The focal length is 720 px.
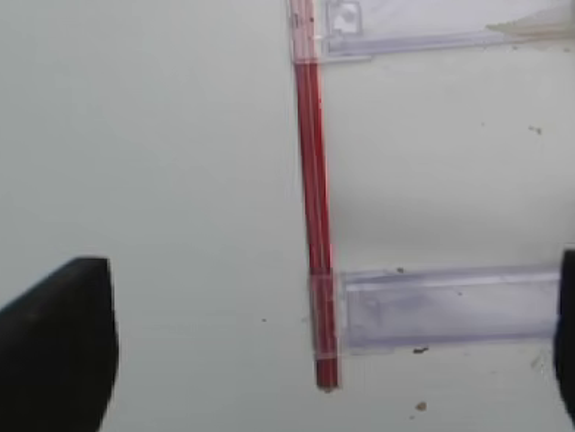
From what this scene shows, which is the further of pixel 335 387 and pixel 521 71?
pixel 335 387

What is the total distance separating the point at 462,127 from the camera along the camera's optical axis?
1.043 ft

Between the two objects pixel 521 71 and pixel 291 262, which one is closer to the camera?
pixel 521 71

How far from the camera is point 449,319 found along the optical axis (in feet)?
1.107

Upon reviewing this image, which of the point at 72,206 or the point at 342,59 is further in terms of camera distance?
the point at 72,206

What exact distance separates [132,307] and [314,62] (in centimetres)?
14.6

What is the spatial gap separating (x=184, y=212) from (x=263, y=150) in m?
0.048

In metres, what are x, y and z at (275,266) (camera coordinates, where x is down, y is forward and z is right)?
(0.024, 0.344, -0.006)

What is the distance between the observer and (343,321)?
34.4 centimetres

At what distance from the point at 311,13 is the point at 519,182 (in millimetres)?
121

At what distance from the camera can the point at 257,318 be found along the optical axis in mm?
350

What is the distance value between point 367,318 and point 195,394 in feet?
0.301

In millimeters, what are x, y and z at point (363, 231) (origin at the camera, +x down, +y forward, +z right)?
(7, 334, 35)

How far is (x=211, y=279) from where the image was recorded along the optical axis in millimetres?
349

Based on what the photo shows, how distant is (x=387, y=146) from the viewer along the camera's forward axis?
32.4 centimetres

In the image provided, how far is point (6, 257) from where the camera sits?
361 mm

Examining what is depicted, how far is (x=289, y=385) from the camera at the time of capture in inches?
13.97

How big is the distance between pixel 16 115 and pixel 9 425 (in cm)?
28.1

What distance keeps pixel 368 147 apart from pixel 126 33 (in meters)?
0.123

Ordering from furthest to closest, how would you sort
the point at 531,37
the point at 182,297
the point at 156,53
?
the point at 182,297
the point at 156,53
the point at 531,37

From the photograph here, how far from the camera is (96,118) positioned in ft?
1.117

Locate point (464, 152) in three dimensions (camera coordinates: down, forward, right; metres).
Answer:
(-0.029, 0.320, 0.080)

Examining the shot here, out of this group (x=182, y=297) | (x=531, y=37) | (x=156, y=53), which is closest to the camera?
(x=531, y=37)
